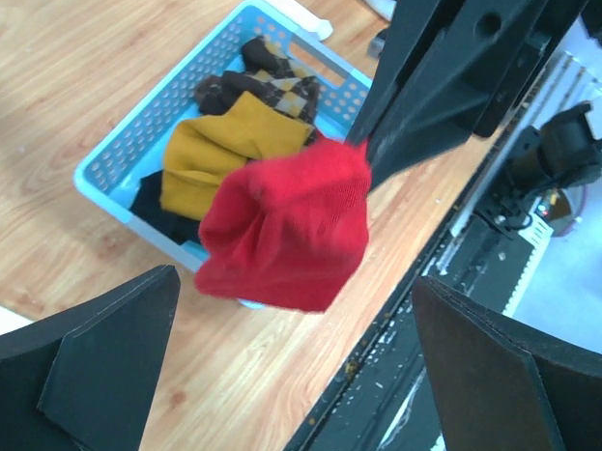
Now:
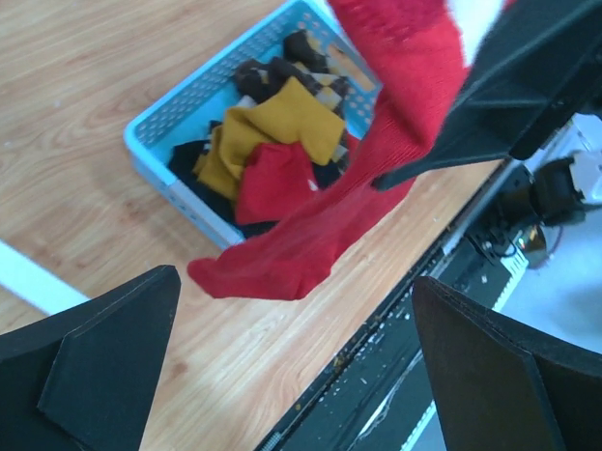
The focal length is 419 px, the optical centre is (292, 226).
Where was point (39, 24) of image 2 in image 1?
out of view
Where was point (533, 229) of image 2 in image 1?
[554, 193]
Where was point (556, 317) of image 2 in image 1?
[592, 284]
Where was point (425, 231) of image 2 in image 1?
[428, 215]
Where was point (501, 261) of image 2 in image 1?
[520, 233]
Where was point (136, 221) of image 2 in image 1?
[115, 254]
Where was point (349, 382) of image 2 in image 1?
[363, 389]
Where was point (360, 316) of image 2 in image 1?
[366, 316]
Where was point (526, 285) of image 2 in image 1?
[553, 255]
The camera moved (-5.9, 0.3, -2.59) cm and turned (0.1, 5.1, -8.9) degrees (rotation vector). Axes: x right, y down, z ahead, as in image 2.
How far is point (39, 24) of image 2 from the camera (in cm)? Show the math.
Match in image 1: out of view, so can't triangulate
Estimated depth ≈ 44.4 cm
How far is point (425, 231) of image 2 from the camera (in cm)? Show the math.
Match in image 1: (428, 215)
Lens distortion: small
Corrected for the turn = (428, 215) rotated by (-0.1, -5.1, 8.9) degrees = (388, 234)
Disparity in x = 388 − 425 = -37 px
Pixels from centre = 388 − 292 = 96 px
Depth = (focal length × move right − pixels from centre × move ahead) / disparity = (419 × (-5.9) − 96 × (-2.59)) / (-37) = (-2472.1 − (-248.64)) / (-37) = -2223.46 / (-37) = 60.1 cm
